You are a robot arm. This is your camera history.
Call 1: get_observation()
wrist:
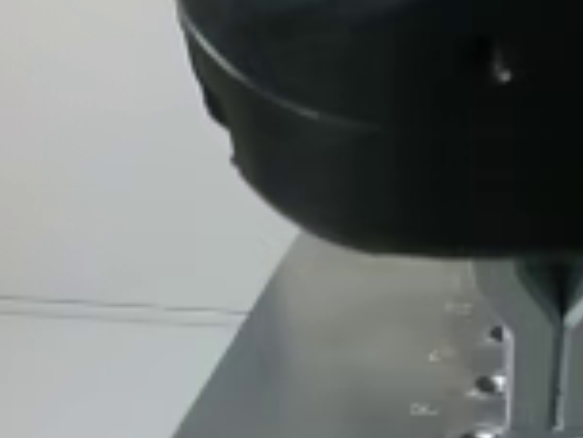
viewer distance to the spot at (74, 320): 1.58 m.
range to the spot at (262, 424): 0.24 m.
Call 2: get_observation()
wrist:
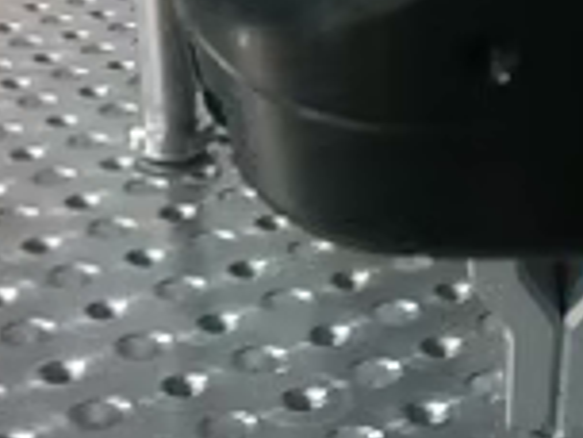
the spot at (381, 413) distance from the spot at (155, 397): 0.04 m.
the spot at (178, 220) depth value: 0.25 m.
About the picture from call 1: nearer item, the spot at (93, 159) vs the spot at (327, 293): The spot at (327, 293).
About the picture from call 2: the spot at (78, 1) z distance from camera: 0.38 m.
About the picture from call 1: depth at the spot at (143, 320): 1.56 m.
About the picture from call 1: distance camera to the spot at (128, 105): 1.41 m.
